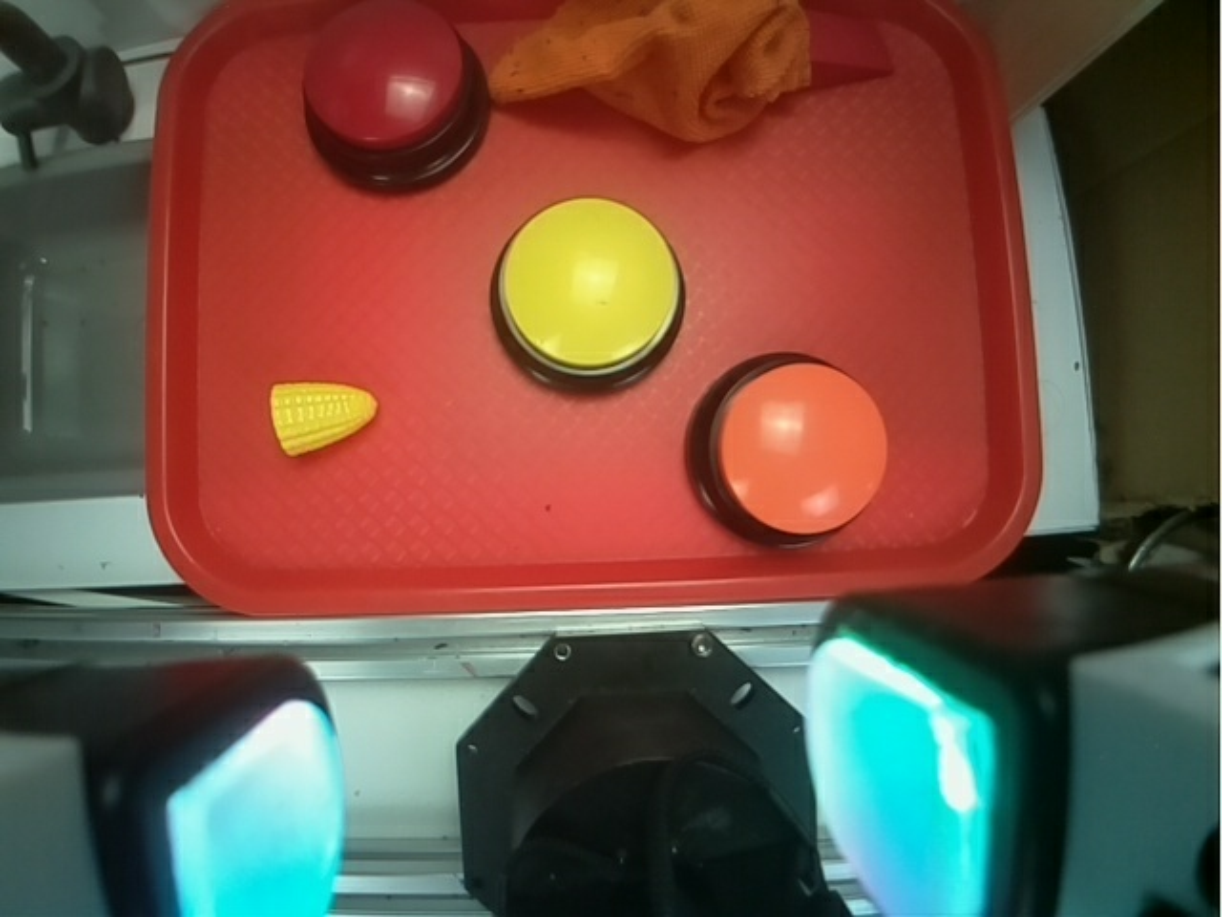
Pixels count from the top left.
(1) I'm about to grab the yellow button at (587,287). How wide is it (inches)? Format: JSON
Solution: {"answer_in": 3.1}
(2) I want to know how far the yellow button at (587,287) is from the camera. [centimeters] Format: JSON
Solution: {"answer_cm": 25.7}
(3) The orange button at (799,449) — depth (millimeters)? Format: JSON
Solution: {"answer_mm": 258}
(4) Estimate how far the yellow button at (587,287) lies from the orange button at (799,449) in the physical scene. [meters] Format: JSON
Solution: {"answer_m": 0.110}
